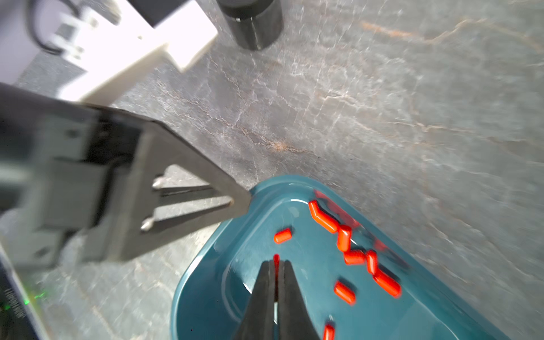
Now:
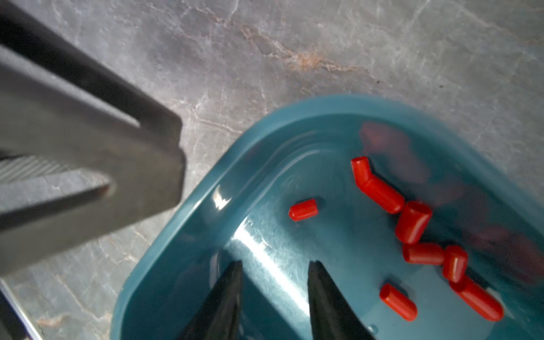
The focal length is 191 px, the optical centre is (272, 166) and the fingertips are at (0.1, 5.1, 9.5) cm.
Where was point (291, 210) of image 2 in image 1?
[275, 237]
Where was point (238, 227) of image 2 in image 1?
[240, 252]
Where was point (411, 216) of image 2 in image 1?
[343, 234]
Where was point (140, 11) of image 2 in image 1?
[180, 119]
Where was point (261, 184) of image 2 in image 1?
[255, 221]
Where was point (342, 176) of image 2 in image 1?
[304, 212]
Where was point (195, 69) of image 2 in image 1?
[214, 151]
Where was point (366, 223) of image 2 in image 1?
[320, 240]
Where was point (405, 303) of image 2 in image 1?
[348, 293]
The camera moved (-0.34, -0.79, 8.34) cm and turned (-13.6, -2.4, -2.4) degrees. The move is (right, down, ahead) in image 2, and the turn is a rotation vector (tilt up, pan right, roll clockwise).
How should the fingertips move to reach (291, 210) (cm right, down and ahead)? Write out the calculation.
Match in image 1: (275, 237)
Lens distortion: small, but non-square pixels can throw off triangulation
Depth ~ 12.3 cm
Right of the camera = (x - centre x) * depth / focal length = (291 - 272) * 12.3 / 191 = 1.2 cm
Down from the camera = (y - centre y) * depth / focal length = (210 - 166) * 12.3 / 191 = 2.8 cm
Offset = (right, down, depth) - fingertips = (1.2, 2.8, 12.3) - (0.1, 5.1, 9.5) = (1.1, -2.3, 2.8) cm
Between the fingers? no
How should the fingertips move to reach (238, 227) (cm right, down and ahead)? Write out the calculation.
Match in image 1: (240, 252)
Lens distortion: small, but non-square pixels can throw off triangulation
Depth ~ 13.4 cm
Right of the camera ~ -2.4 cm
Down from the camera ~ 4.0 cm
Offset = (right, down, depth) - fingertips = (-2.4, 4.0, 13.4) - (0.1, 5.1, 9.5) = (-2.5, -1.1, 3.9) cm
Between the fingers? no
